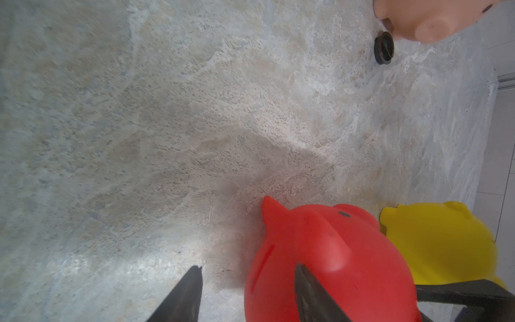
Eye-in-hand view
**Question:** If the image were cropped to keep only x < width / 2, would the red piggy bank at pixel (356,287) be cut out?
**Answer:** yes

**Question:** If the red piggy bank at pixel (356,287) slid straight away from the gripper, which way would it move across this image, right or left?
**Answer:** right

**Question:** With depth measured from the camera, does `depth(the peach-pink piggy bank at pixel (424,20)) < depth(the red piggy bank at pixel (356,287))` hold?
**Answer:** no

